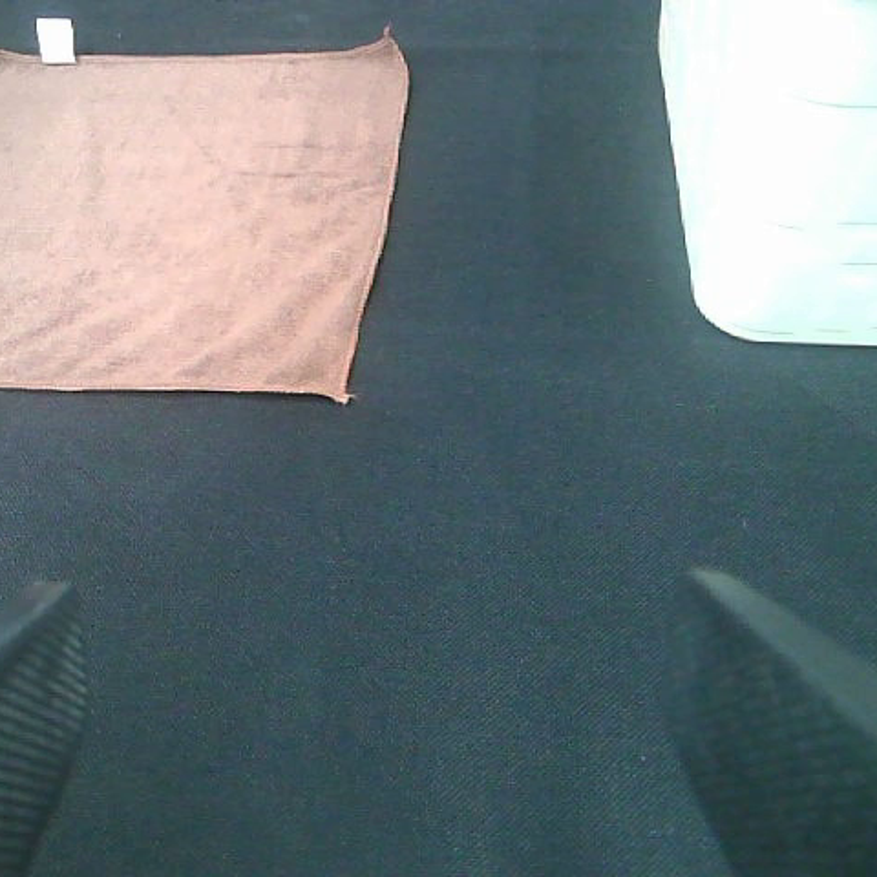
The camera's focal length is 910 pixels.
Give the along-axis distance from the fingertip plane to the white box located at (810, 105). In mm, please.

around 290 mm

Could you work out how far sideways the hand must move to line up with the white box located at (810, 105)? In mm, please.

186 mm to the right

